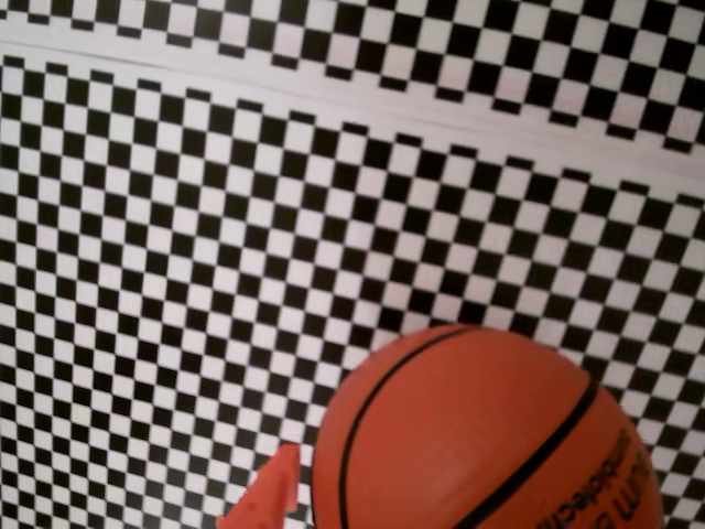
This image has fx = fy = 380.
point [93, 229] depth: 0.100 metres
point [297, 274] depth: 0.098 metres
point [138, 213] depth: 0.098 metres
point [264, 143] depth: 0.091 metres
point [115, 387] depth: 0.110 metres
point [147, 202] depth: 0.097 metres
